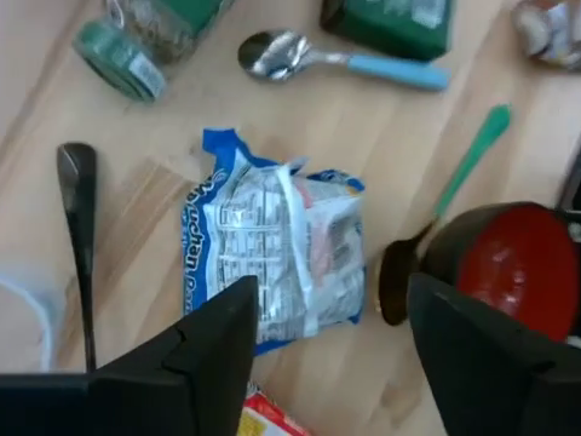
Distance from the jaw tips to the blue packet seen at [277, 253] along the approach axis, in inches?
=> 3.1 inches
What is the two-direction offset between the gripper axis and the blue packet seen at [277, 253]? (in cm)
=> 2.1 centimetres to the left and 2.5 centimetres down
